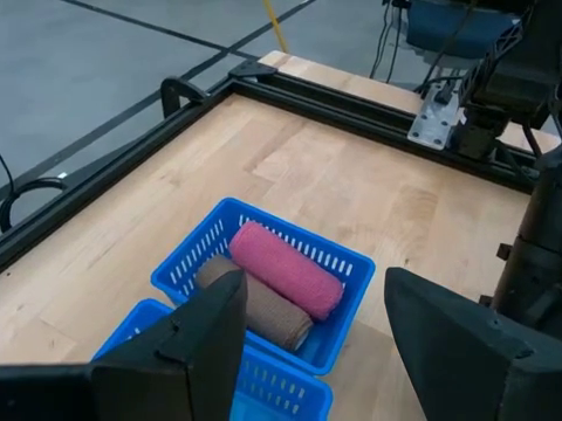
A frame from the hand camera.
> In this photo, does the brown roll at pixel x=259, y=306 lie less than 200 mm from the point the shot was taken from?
nope
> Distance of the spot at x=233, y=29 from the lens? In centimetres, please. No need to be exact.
289 cm
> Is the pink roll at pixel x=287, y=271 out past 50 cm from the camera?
nope
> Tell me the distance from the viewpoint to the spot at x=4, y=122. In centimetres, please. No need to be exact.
191 cm
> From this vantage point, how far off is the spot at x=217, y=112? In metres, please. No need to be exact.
0.56 m
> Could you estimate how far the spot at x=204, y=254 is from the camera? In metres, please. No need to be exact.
0.35 m
